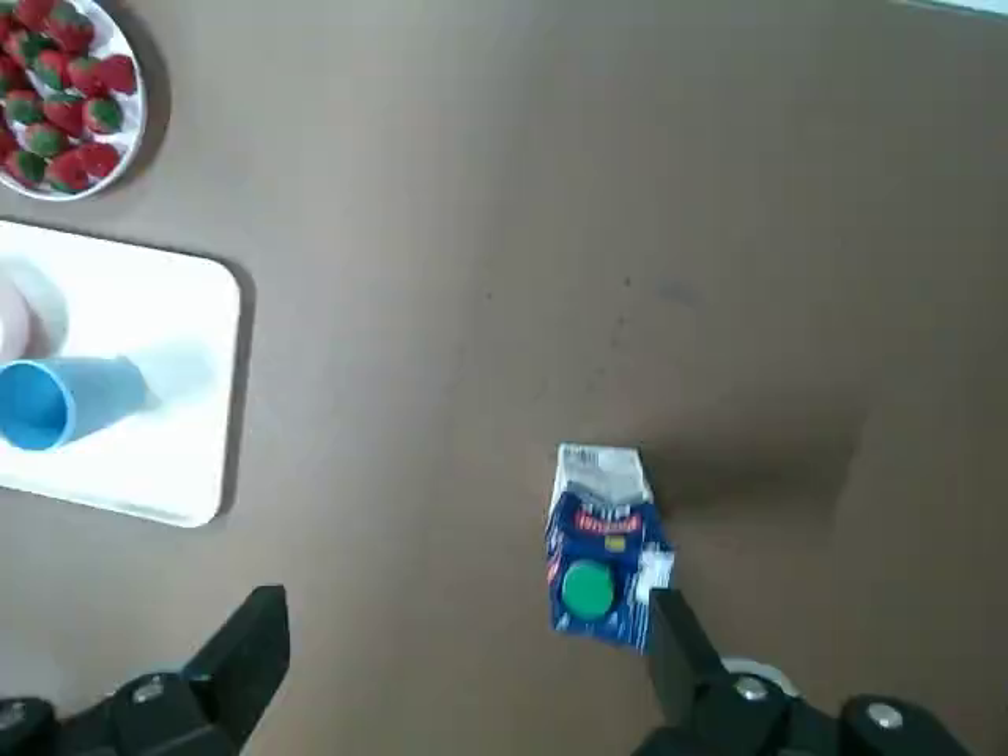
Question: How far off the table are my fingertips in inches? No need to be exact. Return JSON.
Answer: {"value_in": 16}

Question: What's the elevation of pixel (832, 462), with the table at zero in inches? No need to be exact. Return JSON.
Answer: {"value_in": 0}

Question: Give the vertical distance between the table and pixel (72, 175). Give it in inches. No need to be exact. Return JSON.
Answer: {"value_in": 1}

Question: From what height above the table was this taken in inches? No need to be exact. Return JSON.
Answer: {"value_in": 21}

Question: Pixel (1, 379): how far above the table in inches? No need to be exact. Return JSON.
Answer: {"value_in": 4}

